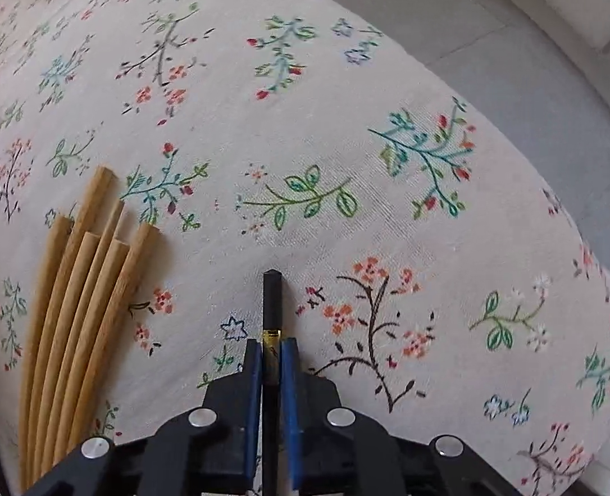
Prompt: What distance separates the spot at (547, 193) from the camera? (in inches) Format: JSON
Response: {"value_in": 4.8}

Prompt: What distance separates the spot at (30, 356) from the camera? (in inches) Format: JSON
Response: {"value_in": 5.0}

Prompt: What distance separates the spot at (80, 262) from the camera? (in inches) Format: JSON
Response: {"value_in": 5.2}

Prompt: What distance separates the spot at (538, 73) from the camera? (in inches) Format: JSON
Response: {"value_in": 16.0}

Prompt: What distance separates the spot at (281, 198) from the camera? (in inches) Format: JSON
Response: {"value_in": 5.2}

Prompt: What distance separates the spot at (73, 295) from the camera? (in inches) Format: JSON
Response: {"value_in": 5.1}

